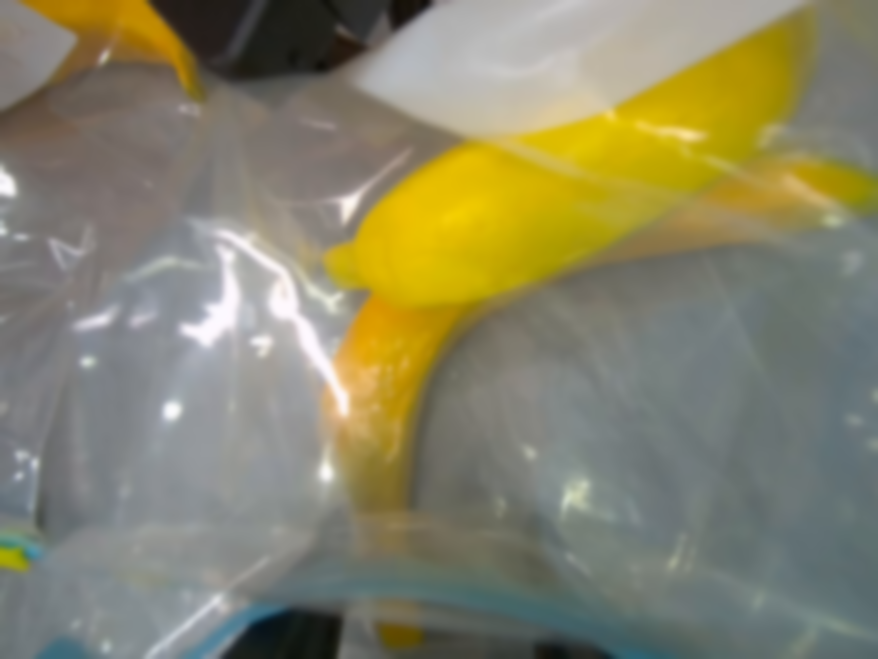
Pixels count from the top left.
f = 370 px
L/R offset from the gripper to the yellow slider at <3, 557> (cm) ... left by 14
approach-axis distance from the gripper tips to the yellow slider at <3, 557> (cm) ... 1
